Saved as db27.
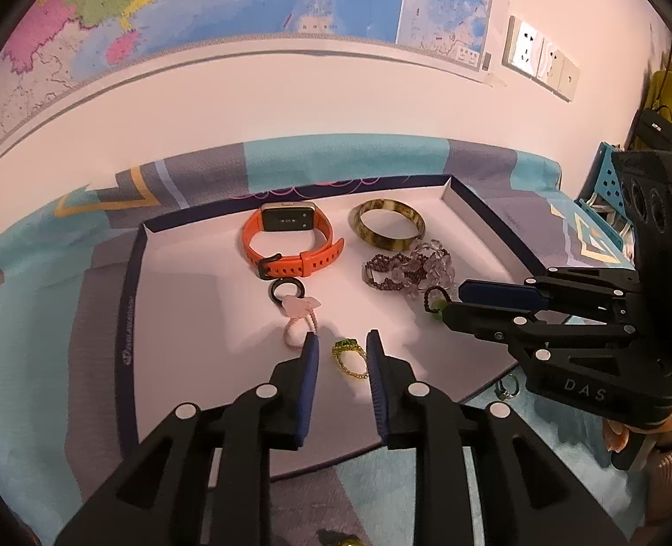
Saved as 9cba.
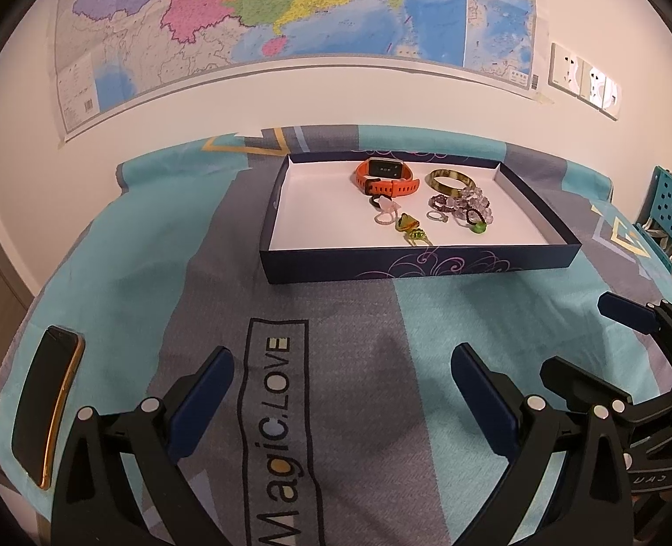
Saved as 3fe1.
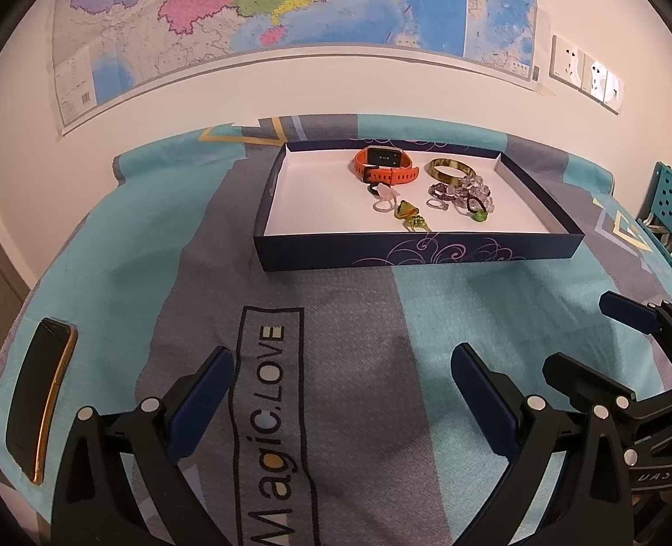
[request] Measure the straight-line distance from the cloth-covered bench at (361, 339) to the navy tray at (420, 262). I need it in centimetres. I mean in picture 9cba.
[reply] 7cm
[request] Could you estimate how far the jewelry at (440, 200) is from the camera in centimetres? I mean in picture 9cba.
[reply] 27cm
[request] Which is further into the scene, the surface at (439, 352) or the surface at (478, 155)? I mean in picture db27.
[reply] the surface at (478, 155)
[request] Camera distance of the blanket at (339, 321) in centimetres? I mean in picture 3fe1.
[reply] 16cm
